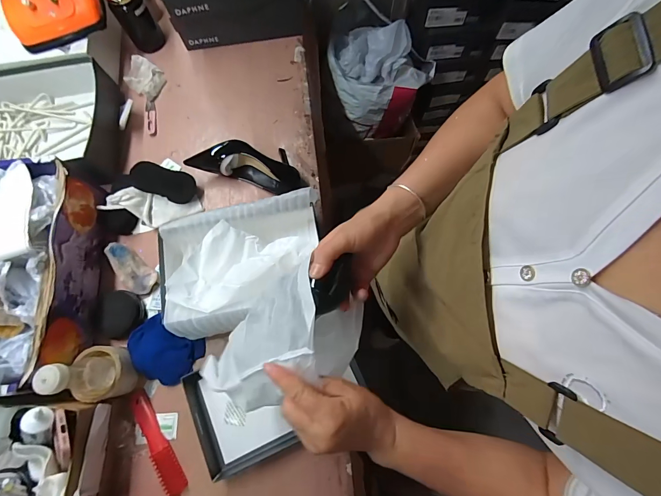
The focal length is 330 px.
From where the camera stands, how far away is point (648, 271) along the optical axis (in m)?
0.19

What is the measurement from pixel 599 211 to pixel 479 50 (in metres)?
0.93

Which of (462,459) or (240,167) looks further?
(240,167)

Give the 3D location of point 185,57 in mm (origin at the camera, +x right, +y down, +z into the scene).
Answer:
(-366, -479, 836)

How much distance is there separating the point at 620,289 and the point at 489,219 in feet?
0.36

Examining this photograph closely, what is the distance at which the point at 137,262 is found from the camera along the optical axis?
685 mm

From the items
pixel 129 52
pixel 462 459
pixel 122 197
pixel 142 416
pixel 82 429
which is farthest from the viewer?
pixel 129 52

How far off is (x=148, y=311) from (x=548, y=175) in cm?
70.3

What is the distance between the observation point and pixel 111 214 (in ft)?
2.25

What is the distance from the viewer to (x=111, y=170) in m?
0.74

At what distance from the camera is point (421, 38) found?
2.960 feet

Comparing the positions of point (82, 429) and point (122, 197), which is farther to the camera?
point (122, 197)

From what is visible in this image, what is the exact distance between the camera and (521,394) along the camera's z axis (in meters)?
0.25

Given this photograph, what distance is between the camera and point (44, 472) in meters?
0.51

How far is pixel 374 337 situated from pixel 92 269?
2.910 feet

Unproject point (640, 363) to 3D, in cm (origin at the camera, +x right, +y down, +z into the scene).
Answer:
(17.9, 6.7, 19.2)

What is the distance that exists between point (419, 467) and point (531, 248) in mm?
238

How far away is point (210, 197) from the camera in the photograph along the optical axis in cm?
73.6

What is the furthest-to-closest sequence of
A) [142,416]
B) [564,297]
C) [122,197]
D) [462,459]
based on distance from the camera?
[122,197], [142,416], [462,459], [564,297]

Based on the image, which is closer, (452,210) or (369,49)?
(452,210)

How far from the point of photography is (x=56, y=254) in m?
0.57

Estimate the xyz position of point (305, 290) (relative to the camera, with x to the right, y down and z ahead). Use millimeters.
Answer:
(-27, 45, 356)

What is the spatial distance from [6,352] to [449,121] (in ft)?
2.37
